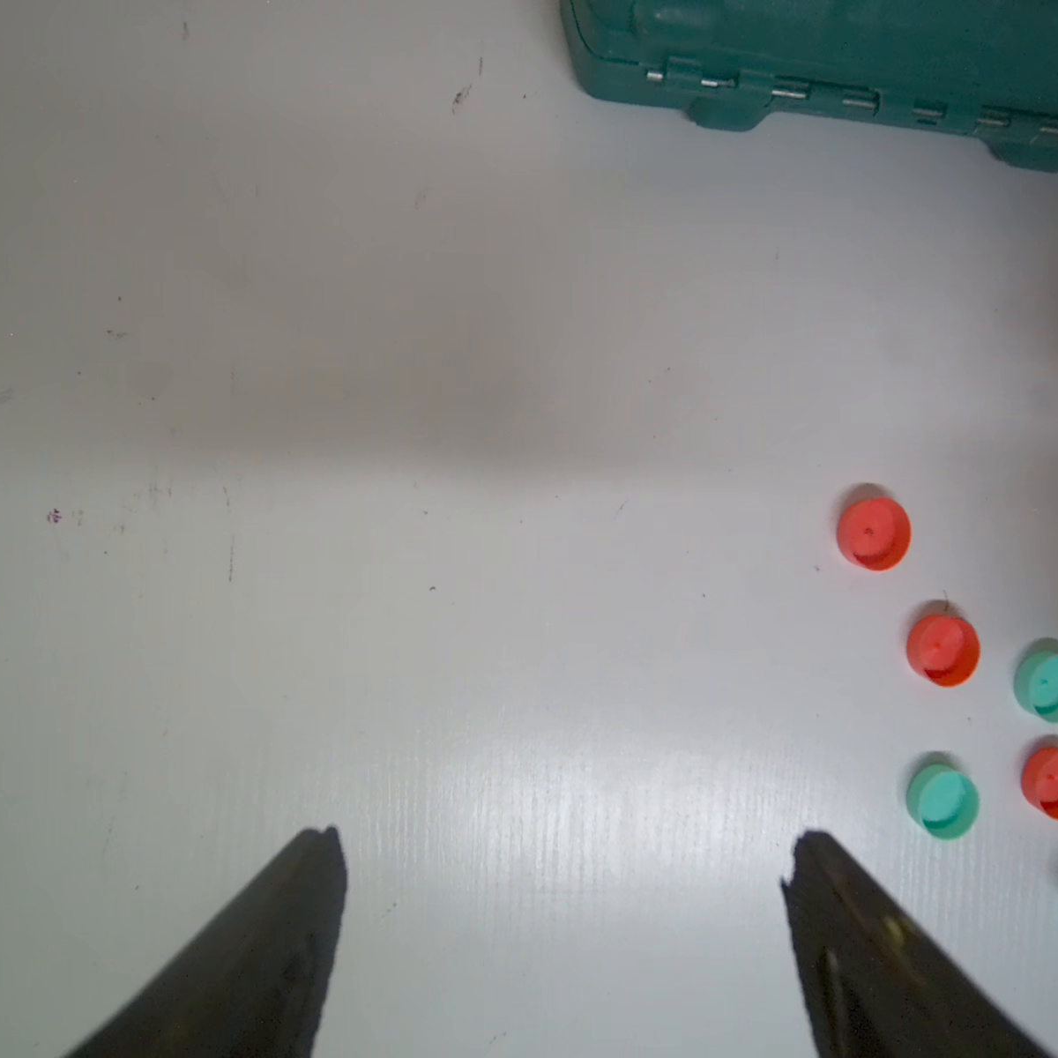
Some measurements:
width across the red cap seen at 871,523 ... 2.8cm
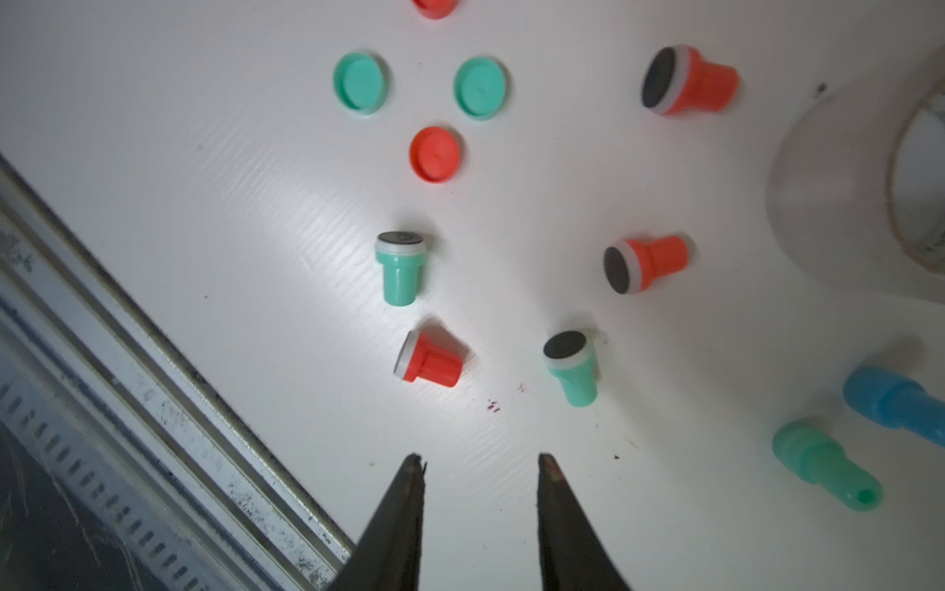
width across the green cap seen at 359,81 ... 3.0cm
